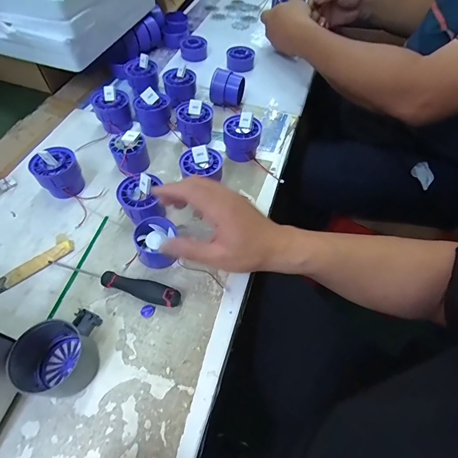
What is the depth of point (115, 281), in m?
0.326
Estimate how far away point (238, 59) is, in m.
0.586
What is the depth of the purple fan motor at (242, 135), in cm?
44.2
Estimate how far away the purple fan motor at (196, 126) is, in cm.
46.3
